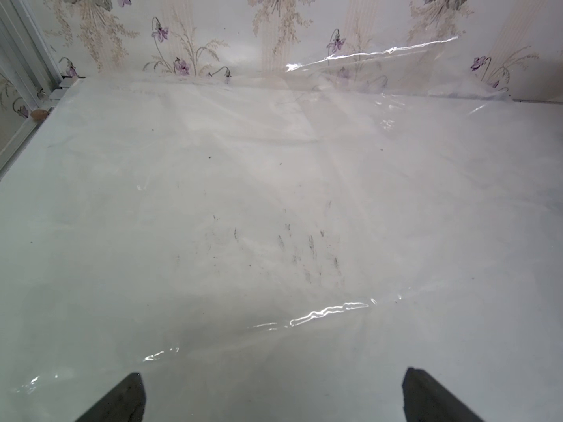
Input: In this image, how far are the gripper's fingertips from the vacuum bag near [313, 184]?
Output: about 19.2 cm
